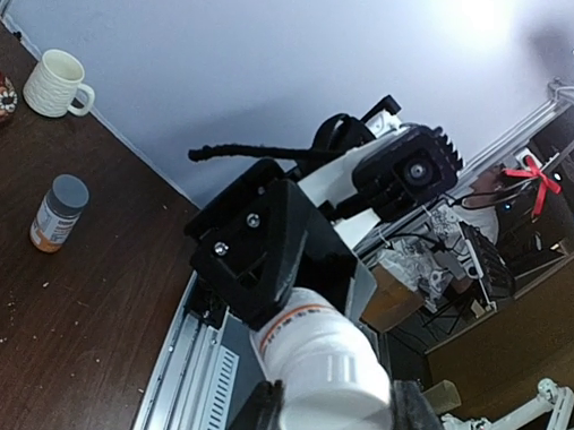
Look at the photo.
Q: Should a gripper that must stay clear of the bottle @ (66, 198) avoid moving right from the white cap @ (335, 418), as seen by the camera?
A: no
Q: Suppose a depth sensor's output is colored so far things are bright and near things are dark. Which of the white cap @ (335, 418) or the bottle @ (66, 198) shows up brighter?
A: the bottle
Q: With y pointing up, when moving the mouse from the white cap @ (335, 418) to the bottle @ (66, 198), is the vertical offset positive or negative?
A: positive
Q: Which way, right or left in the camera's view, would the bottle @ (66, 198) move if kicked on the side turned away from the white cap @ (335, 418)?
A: right
